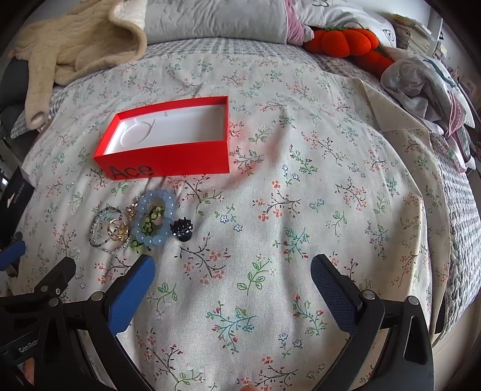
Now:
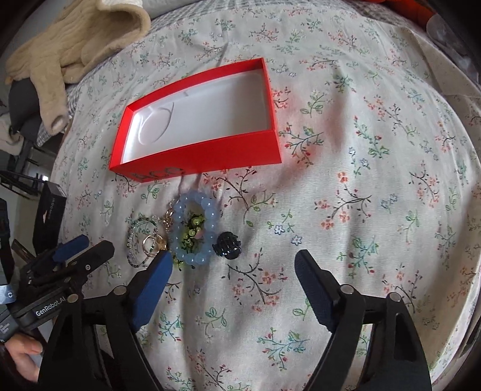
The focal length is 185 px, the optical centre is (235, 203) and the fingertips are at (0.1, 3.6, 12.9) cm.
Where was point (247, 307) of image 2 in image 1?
[196, 281]
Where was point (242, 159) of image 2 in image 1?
[200, 167]
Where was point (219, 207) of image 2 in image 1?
[177, 201]
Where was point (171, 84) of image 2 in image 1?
[155, 104]
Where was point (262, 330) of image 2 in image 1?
[210, 303]
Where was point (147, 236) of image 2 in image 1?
[111, 221]
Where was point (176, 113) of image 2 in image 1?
[155, 127]
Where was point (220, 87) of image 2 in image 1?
[192, 114]
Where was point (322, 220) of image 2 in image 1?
[258, 214]
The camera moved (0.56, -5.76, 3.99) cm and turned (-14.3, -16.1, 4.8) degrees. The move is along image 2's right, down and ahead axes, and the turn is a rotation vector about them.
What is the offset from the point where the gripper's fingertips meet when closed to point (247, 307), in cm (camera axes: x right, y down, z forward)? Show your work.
Match in image 1: (196, 281)
Lens distortion: too large to triangulate
Estimated depth ≈ 14.3 cm
Right of the camera ≈ 1.1 cm
Down from the camera ≈ 9.1 cm
From the fingertips = (right, down, depth) - fingertips = (1.1, 9.1, 14.3) - (0.1, 3.6, 12.9) = (1.0, 5.5, 1.4) cm
Between the fingers? no
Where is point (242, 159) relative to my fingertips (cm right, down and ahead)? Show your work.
Match in image 1: (200, 167)
Lens distortion: small
Without the rotation = (200, 167) rotated by (14.3, 16.1, -4.8) degrees = (247, 117)
Parallax in y = 117 - 159 = -42 px
Pixels from centre = 117 - 203 = -86 px
Depth = (focal length × move down - pixels from centre × move ahead) / parallax = (185 × (-5.76) - (-86) × 3.99) / (-42) = (-1065.6 - (-343.14)) / (-42) = -722.46 / (-42) = 17.2 cm
Right of the camera = (x - centre x) × depth / focal length = (242 - 235) × 17.2 / 185 = 0.7 cm
Down from the camera = (y - centre y) × depth / focal length = (159 - 203) × 17.2 / 185 = -4.1 cm
From the fingertips = (right, down, depth) - fingertips = (0.7, -4.1, 17.2) - (0.1, 3.6, 12.9) = (0.6, -7.7, 4.3) cm
Between the fingers? no
